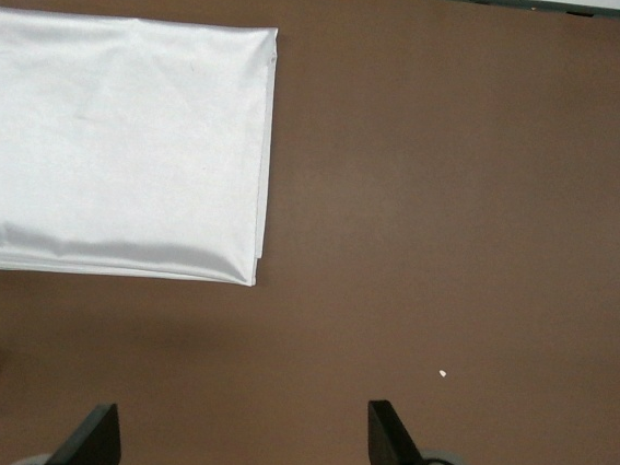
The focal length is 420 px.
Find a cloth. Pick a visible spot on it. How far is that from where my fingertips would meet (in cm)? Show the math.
Where the fingertips would meet: pixel (244, 406), depth: about 16.4 cm
Cloth: pixel (98, 146), depth: about 58.1 cm
Ahead = object depth - fingertip depth = 58.1 - 16.4 = 41.7 cm
Right of the fingertips: about -22.9 cm
Down from the fingertips: about -20.6 cm
Straight-line distance = sqrt(ahead^2 + right^2 + down^2) = sqrt(41.7^2 + (-22.9)^2 + (-20.6)^2) = 51.8 cm
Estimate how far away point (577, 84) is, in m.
0.591
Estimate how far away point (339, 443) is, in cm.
60.4
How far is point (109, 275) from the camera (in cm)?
59.1
